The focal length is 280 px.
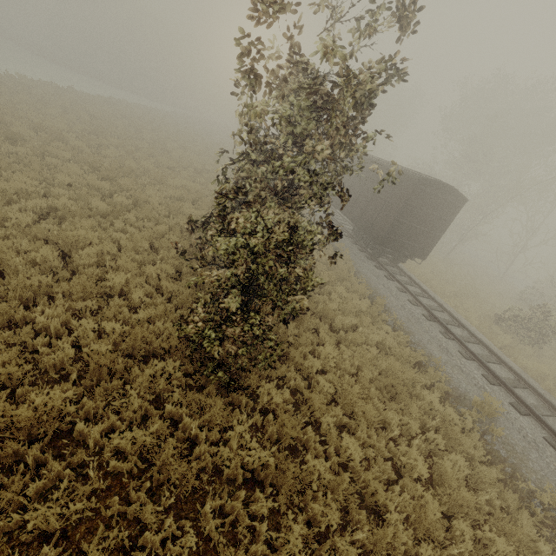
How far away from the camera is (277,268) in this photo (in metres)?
4.62

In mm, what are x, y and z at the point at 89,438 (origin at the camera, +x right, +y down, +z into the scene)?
(-2799, 2385, 4137)

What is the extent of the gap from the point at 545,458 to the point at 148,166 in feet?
63.8

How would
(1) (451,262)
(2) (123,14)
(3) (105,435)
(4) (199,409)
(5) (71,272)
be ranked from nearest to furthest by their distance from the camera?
1. (3) (105,435)
2. (4) (199,409)
3. (5) (71,272)
4. (1) (451,262)
5. (2) (123,14)

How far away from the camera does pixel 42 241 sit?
675 cm

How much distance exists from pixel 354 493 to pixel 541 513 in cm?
450

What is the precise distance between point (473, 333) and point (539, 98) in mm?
30588

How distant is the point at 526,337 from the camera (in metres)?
14.8

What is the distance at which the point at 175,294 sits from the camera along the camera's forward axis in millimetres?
7438

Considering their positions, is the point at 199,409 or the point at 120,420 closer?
the point at 120,420

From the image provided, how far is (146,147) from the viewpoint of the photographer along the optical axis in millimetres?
19484

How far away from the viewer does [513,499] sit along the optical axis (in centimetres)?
621

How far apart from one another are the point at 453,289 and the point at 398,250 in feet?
19.7

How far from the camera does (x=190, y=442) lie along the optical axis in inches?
187

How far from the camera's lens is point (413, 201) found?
44.3ft

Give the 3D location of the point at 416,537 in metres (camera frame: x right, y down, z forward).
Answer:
(2.34, 4.38, 4.70)

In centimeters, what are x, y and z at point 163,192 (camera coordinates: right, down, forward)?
(-536, -401, 1303)

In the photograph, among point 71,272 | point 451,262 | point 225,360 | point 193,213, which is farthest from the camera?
point 451,262

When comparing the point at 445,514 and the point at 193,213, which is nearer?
the point at 445,514

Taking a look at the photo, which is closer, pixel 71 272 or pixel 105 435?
pixel 105 435

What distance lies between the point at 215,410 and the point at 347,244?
46.3 ft
